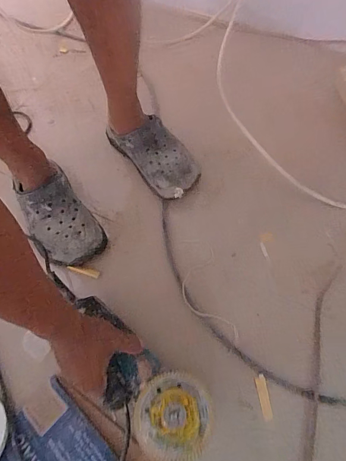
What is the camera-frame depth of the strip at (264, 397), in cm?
49.4
